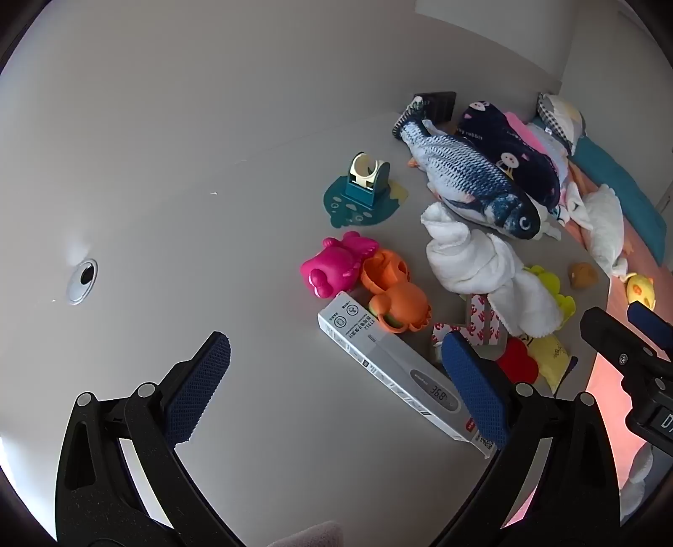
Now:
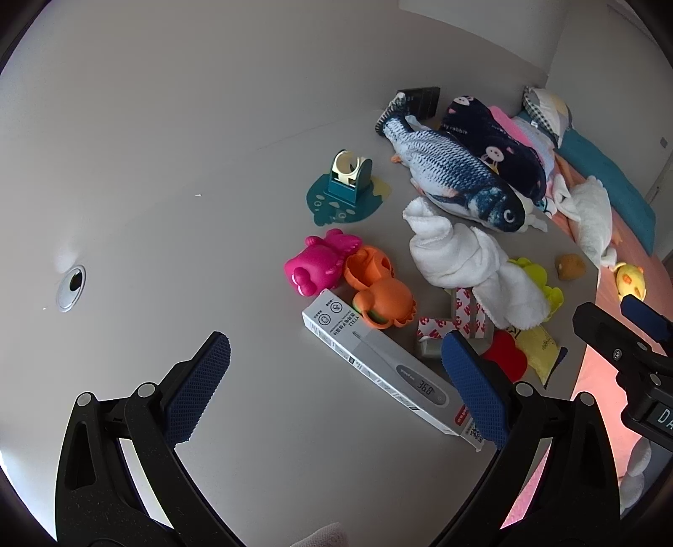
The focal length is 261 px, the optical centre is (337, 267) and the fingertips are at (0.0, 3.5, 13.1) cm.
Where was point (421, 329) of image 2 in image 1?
[436, 334]
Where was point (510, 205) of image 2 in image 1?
[526, 212]
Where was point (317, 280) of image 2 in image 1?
[334, 282]
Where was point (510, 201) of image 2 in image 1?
[526, 208]
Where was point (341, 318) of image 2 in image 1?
[357, 321]
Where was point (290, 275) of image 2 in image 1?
[306, 276]
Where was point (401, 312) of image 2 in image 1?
[416, 317]
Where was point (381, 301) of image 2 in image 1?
[397, 305]
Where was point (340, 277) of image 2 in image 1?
[357, 280]
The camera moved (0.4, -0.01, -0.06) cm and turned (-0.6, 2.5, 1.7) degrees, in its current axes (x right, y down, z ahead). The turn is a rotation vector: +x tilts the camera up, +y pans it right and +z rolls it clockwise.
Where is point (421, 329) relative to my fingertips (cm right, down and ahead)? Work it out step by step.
In image 1: (436, 334)
Lens distortion: small
With the camera's turn undone = (436, 334) rotated by (0.6, -2.5, -1.7) degrees = (425, 327)
Parallax in x = 425 − 421 = 4 px, too small to triangulate
Estimated depth ≈ 18.0 cm
Right of the camera ≈ 6.1 cm
Down from the camera ≈ 4.5 cm
Offset = (right, down, depth) − fingertips = (6.1, 4.5, 18.0) − (0.0, 3.5, 13.1) = (6.1, 1.0, 4.9) cm
If I closed now, would that point be between the fingertips? no
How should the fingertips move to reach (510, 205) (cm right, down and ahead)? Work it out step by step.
In image 1: (526, 212)
Lens distortion: too large to triangulate
Estimated depth ≈ 20.9 cm
Right of the camera ≈ 17.0 cm
Down from the camera ≈ -6.1 cm
Offset = (right, down, depth) − fingertips = (17.0, -6.1, 20.9) − (0.0, 3.5, 13.1) = (17.0, -9.6, 7.8) cm
If I closed now, would that point be between the fingertips? no
